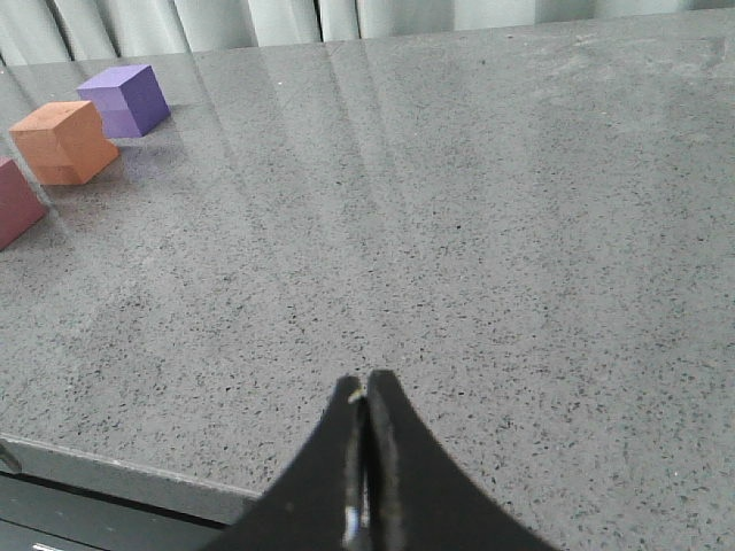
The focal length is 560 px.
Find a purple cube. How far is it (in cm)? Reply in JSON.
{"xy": [126, 94], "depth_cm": 61.3}
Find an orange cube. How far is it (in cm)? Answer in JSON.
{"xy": [60, 138], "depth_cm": 53.9}
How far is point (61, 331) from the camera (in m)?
0.393
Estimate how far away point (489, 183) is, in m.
0.439
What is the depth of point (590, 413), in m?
0.271
